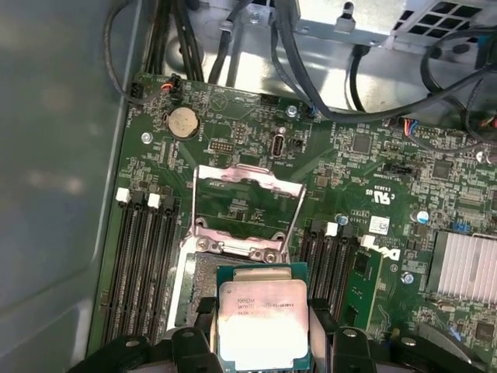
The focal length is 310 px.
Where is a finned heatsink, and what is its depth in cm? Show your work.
Position in the image: (463, 273)
Edges: (461, 299), (470, 236)
Size in pixels = √((470 − 461)² + (299 − 236)²) = 64 px
Actual size ≈ 4.2 cm
Distance from the camera = focal length × actual size ÷ size in pixels = 310 × 4.2 ÷ 64 = 20.3 cm
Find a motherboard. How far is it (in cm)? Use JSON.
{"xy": [389, 219], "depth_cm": 21.2}
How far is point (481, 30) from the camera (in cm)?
19.4
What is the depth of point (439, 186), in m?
0.212
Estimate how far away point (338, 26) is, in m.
0.131
